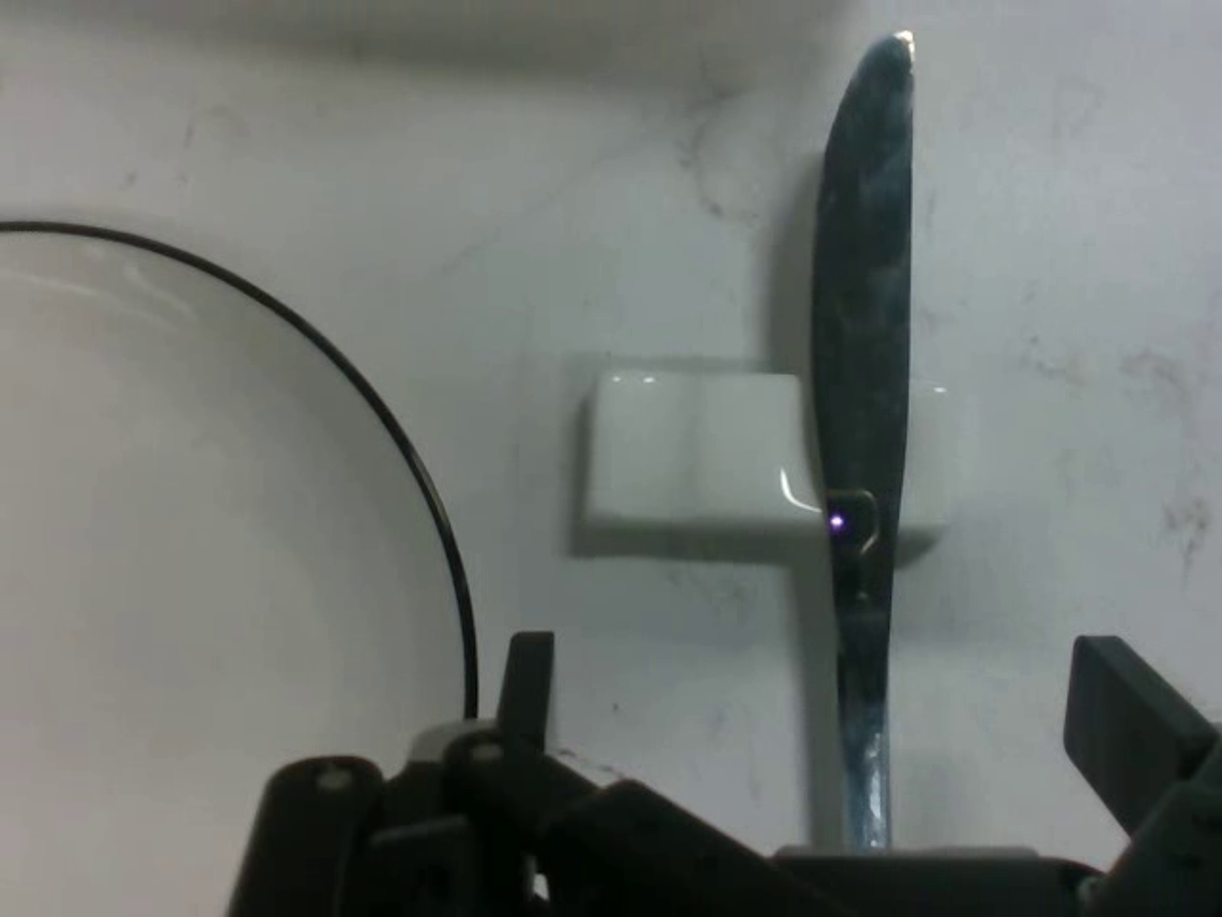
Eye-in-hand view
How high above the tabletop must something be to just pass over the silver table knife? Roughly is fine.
27 mm
